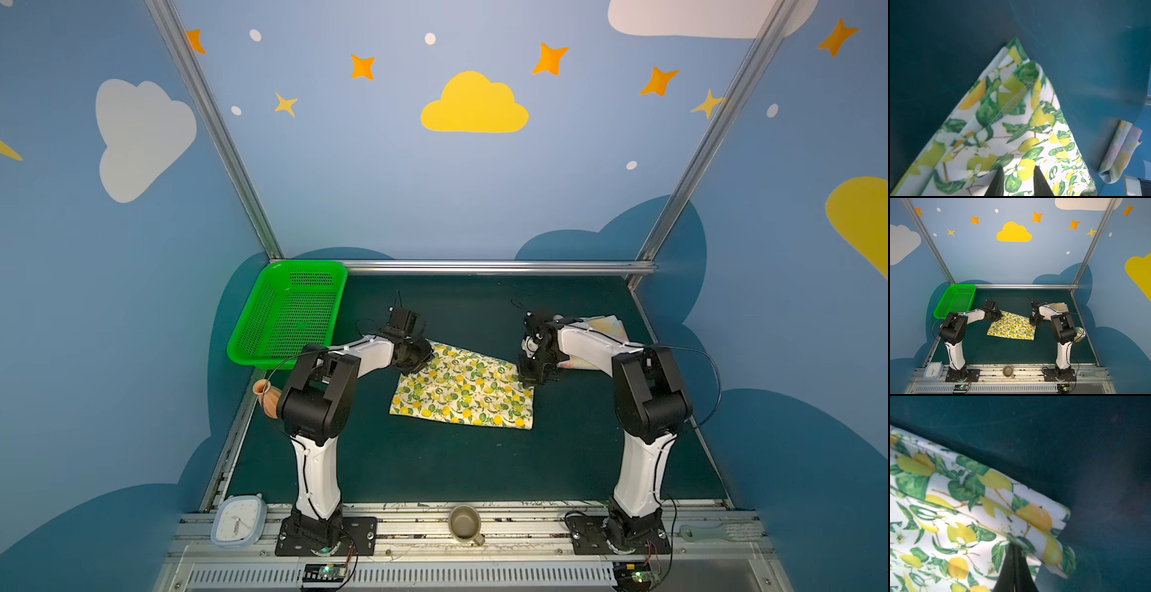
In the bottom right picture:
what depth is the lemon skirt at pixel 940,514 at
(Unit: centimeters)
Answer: 8.9 cm.
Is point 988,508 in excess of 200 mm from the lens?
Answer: Nope.
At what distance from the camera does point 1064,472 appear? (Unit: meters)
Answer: 0.069 m.
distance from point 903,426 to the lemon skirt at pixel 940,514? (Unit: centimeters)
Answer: 6.5 cm.
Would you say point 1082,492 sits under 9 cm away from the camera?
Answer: Yep.
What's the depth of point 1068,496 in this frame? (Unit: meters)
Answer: 0.075 m.
